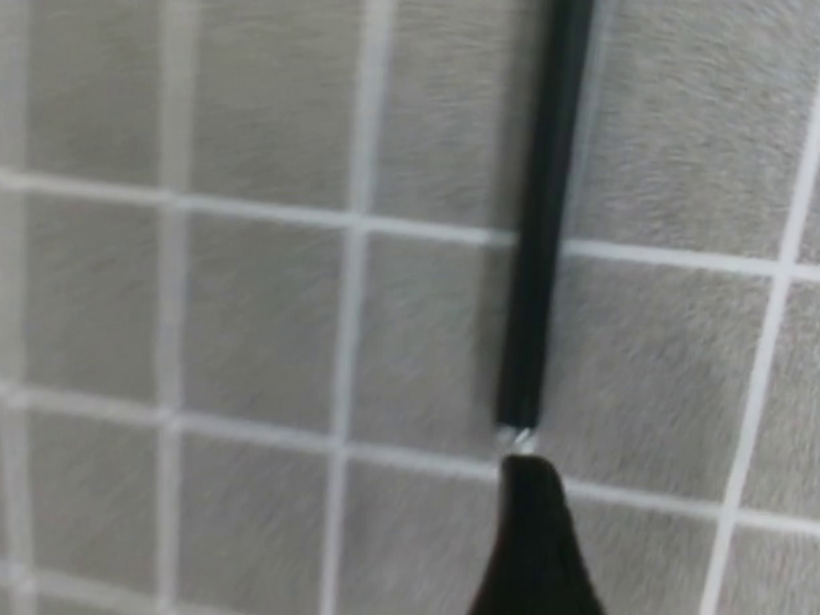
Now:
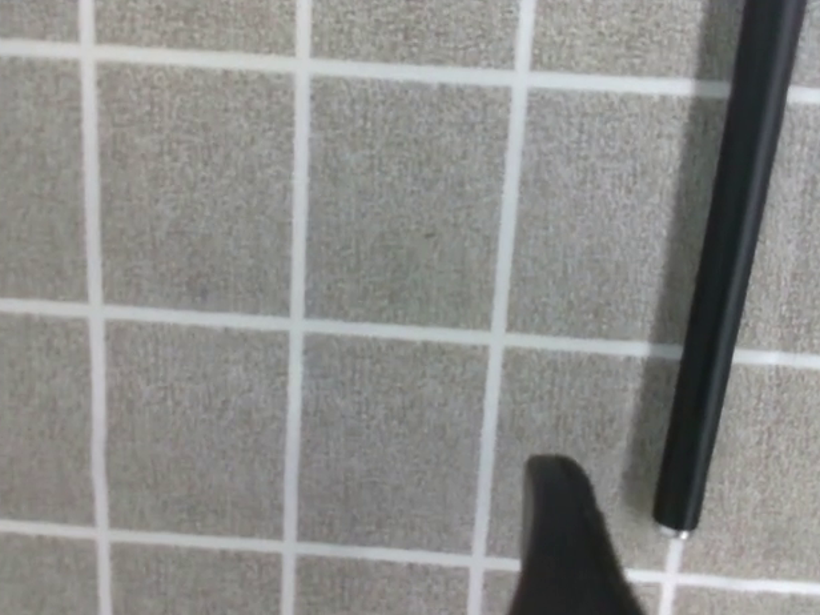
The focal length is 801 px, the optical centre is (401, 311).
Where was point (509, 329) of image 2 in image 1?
[802, 260]
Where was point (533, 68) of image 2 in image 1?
out of view
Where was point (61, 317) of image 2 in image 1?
[318, 226]
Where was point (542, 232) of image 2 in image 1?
out of view
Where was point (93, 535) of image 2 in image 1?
[332, 443]
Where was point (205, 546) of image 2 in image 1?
[441, 464]
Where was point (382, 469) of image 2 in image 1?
[636, 403]
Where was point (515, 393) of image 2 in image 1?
[800, 332]
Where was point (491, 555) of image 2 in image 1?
[750, 505]
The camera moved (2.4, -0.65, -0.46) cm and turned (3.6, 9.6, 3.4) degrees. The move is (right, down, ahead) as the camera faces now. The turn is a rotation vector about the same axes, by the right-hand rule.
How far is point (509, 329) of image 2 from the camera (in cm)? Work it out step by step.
Match in image 1: (802, 260)
Lens distortion: small
With the camera's turn undone = (802, 260) rotated by (-3.6, -9.6, -3.4) degrees = (643, 294)
Parallax in x = 643 - 509 = 134 px
Pixels from centre = 643 - 401 = 242 px
Depth = (focal length · move right - pixels from centre · move ahead) / parallax = (801 · 2.4 - 242 · (-0.46)) / 134 = (1922.4 - (-111.32)) / 134 = 2033.72 / 134 = 15.2 cm
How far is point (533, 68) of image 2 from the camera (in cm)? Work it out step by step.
Match in image 1: out of view, so can't triangulate
Depth ≈ 14.6 cm
